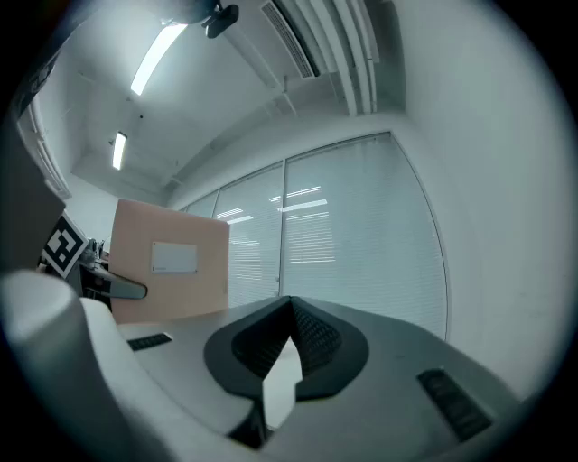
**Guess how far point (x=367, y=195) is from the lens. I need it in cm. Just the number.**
89.4

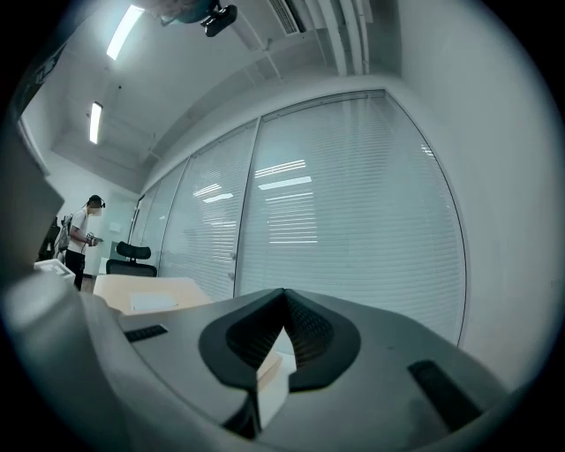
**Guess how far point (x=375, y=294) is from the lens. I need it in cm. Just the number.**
41.3

